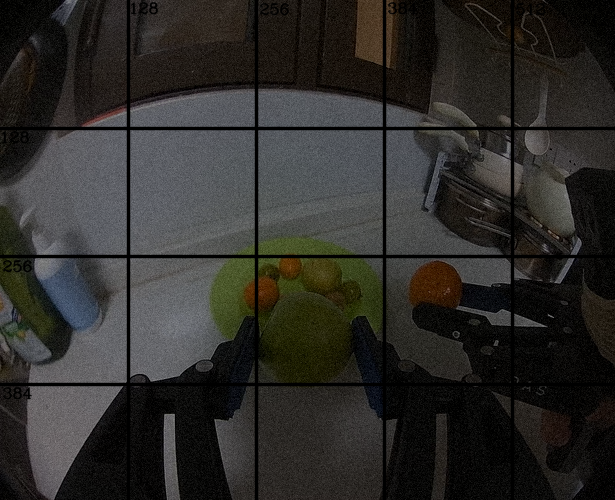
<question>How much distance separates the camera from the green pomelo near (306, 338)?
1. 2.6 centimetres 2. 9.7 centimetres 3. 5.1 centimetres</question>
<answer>2. 9.7 centimetres</answer>
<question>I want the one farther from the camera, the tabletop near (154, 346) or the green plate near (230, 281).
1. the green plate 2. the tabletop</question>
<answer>1. the green plate</answer>
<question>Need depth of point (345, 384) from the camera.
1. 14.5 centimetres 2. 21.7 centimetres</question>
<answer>2. 21.7 centimetres</answer>
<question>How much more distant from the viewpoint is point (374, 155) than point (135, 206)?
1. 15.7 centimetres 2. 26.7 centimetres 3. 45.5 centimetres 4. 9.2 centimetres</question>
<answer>1. 15.7 centimetres</answer>
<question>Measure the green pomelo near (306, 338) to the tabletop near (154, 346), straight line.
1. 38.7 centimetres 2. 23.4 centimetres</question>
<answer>2. 23.4 centimetres</answer>
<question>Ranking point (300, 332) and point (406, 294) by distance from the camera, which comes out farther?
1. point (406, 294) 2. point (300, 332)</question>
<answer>1. point (406, 294)</answer>
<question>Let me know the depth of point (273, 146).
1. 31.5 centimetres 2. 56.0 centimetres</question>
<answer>1. 31.5 centimetres</answer>
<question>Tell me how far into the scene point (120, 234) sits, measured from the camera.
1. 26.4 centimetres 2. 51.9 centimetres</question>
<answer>1. 26.4 centimetres</answer>
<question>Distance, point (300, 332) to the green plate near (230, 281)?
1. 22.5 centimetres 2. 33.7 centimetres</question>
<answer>1. 22.5 centimetres</answer>
